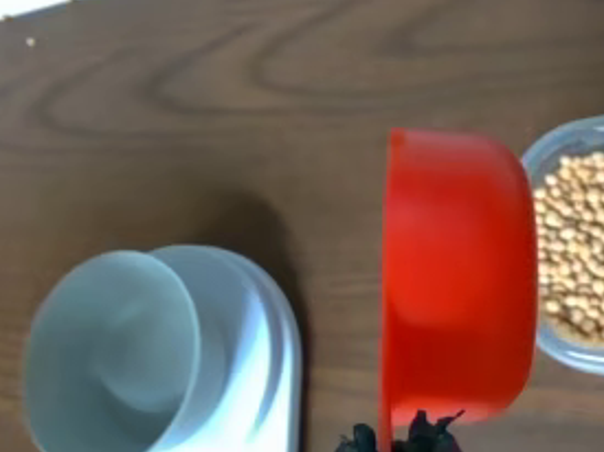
Query: distance from camera to the point at <49, 77>?
Result: 61.7 centimeters.
Query: Is the gap between the camera and the point at <157, 268> smaller than 90 centimeters? True or false?
Result: True.
Query: How do the point at <242, 130> and the point at <236, 435> compare, which is closer to the camera?
Result: The point at <236, 435>.
